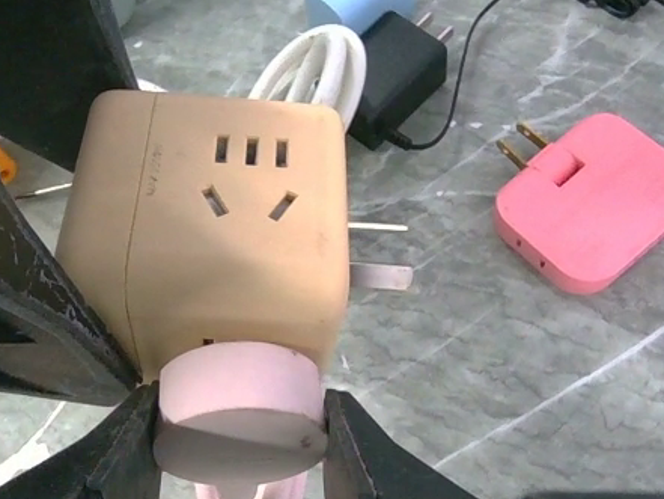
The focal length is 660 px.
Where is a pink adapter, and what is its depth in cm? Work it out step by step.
Pixel: (598, 198)
Edges: (518, 125), (644, 252)
Size in the image = √((644 - 518)² + (252 - 125)²) = 179 px
Physical size ≈ 7.4 cm
Depth = focal length · physical size / size in the image = 660 · 7.4 / 179 = 27.3 cm
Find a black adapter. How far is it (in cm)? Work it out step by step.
Pixel: (402, 50)
Edges: (394, 131), (408, 19)
Size in the image = √((408 - 394)² + (131 - 19)²) = 113 px
Physical size ≈ 4.8 cm
Depth = focal length · physical size / size in the image = 660 · 4.8 / 113 = 28.0 cm
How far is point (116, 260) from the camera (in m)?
0.13
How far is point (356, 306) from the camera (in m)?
0.28
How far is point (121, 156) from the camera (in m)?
0.14
